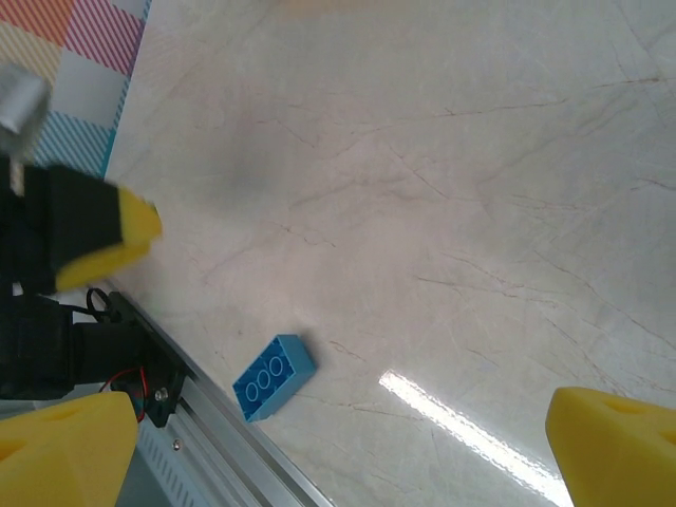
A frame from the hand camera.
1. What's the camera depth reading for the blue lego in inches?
11.0 in
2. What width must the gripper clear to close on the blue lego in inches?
1.4 in
